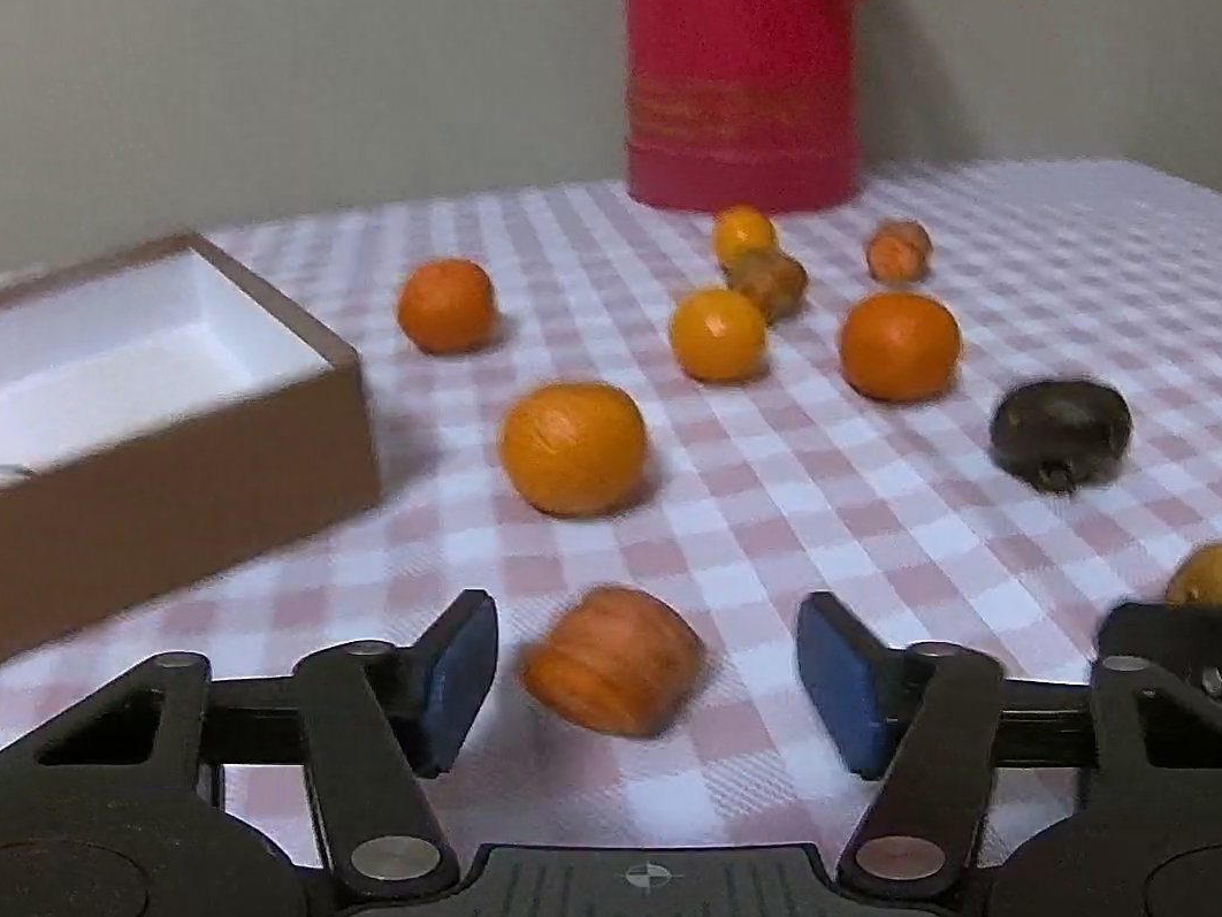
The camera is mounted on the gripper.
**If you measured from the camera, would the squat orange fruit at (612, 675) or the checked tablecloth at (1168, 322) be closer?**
the squat orange fruit

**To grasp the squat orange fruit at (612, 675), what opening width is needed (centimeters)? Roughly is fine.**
3 cm

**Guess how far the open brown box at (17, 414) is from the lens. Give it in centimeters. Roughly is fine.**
29 cm

